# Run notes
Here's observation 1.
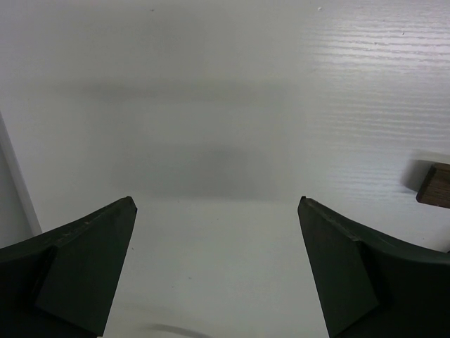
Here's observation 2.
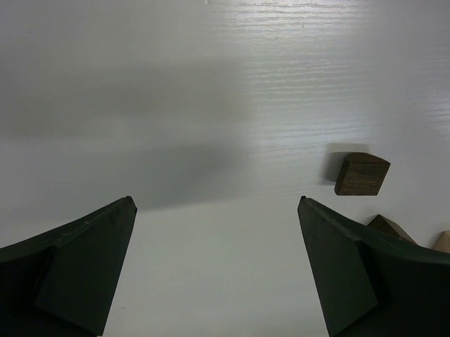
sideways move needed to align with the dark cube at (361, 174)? Maybe 4 inches to the right.
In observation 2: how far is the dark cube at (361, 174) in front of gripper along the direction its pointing The dark cube at (361, 174): 2 inches.
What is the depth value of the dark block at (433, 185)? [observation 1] It's roughly 8 inches from the lens.
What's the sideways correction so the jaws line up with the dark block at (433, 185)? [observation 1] Just about 6 inches to the right.
